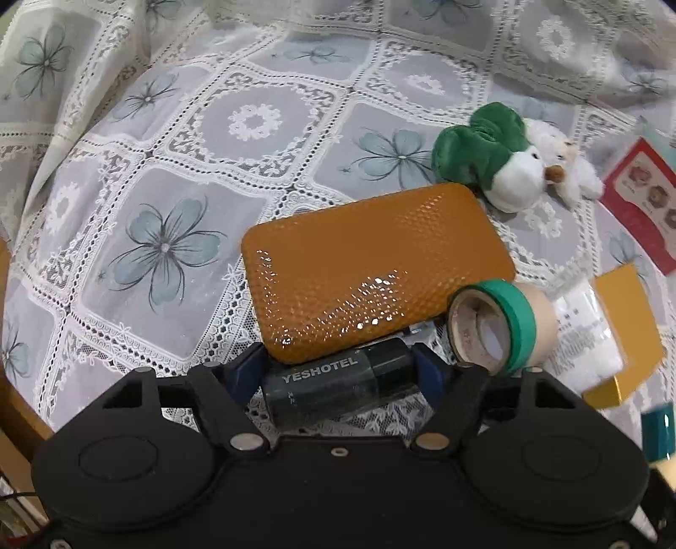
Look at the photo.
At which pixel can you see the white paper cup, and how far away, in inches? Not found.
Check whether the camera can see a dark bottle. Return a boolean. True
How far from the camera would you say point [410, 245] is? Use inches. 6.6
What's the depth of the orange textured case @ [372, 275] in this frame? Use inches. 6.3
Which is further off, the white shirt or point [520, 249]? Not found.
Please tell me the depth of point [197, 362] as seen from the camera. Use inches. 5.7
